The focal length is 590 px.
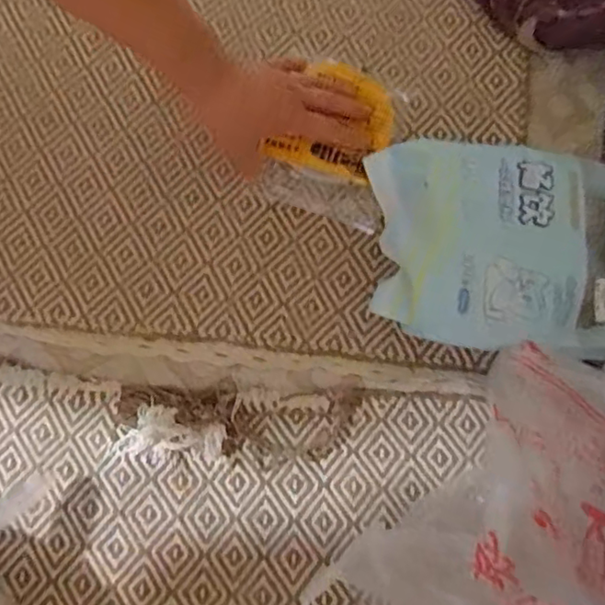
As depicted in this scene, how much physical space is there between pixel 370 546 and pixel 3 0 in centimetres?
55.8

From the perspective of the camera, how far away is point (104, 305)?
485mm

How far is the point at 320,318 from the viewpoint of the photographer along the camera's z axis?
489 millimetres

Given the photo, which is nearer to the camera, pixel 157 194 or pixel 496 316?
pixel 496 316

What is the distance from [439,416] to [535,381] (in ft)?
0.300

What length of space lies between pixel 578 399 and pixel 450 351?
0.107 metres

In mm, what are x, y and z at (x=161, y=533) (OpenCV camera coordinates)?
(-107, 174, 463)

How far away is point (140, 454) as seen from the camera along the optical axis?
1.519 feet

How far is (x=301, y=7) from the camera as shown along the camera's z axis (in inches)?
20.57

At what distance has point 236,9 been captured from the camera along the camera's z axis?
1.714ft

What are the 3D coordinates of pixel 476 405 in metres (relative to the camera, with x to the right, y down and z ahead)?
(0.135, 0.078, 0.474)

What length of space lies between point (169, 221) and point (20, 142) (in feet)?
0.500

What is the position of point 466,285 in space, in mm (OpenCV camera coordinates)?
(114, -13, 417)

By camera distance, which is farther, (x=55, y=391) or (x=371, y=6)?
(x=371, y=6)

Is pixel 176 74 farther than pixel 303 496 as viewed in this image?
No

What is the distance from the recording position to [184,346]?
0.484 m

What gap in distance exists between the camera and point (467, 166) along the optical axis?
0.435m

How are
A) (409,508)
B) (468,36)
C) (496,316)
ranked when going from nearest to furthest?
(496,316) < (409,508) < (468,36)

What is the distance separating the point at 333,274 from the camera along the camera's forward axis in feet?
1.621

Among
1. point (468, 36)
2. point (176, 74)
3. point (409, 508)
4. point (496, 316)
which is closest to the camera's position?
point (176, 74)

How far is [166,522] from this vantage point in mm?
464

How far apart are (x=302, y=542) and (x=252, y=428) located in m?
0.090

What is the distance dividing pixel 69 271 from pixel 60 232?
36 millimetres
